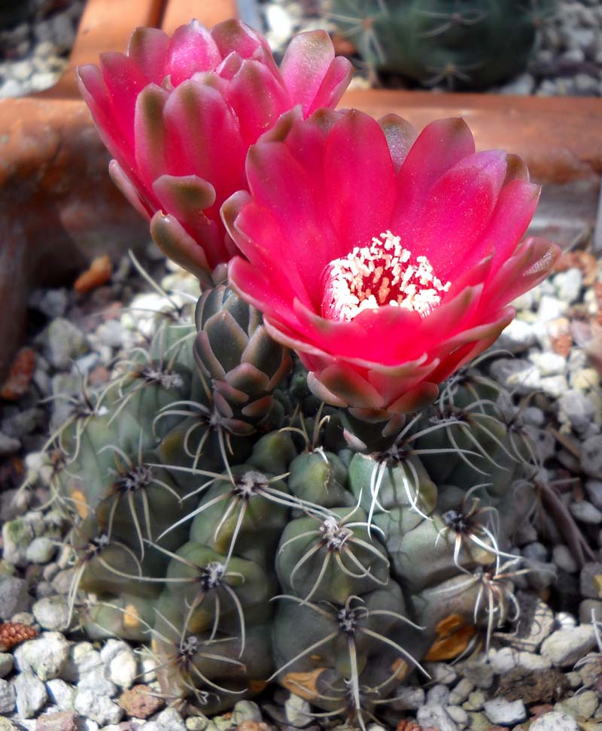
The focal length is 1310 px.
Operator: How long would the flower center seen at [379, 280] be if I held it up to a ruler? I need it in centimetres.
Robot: ~1.7 centimetres.
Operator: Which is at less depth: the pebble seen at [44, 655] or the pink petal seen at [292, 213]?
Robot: The pink petal.
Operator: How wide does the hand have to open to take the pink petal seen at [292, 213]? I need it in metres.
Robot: ~0.009 metres.
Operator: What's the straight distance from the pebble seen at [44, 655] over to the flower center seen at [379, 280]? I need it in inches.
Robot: ~3.5 inches.
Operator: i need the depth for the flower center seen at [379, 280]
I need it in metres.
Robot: ~0.177 metres.
